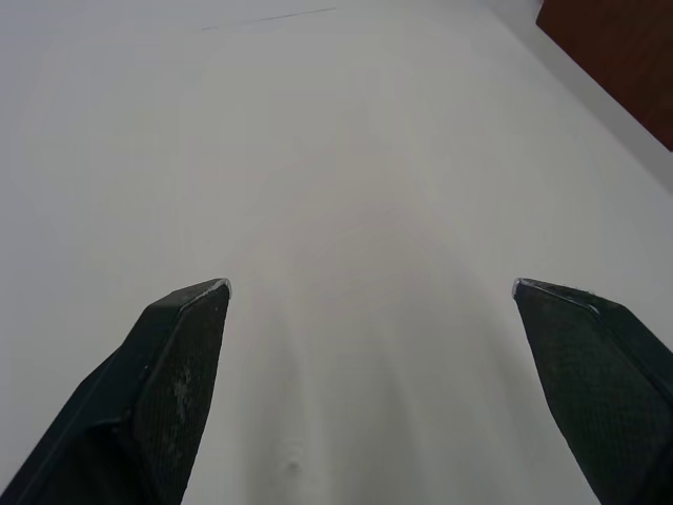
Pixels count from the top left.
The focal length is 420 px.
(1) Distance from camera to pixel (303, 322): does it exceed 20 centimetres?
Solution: No
